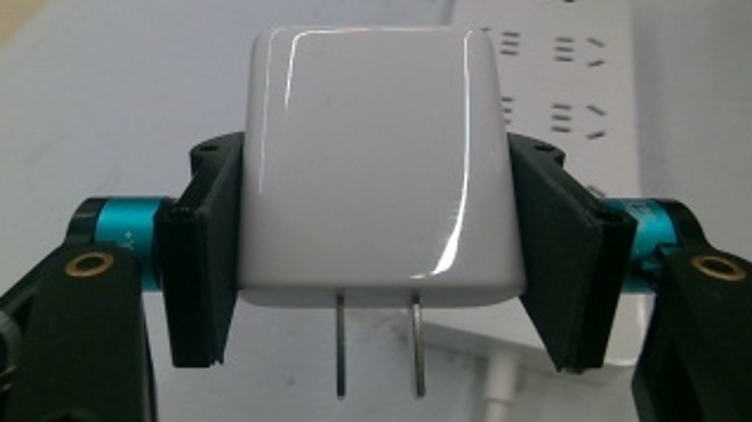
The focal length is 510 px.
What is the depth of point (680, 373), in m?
0.07
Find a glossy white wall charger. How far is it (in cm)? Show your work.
Location: (378, 208)
Edge pixels: (243, 212), (515, 212)
Span in the image = 515 − 243 = 272 px
True span ≈ 4.9 cm
Distance = focal length × true span / span in the image = 510 × 4.9 / 272 = 9.2 cm
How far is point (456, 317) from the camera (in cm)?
18.4
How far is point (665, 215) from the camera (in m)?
0.08
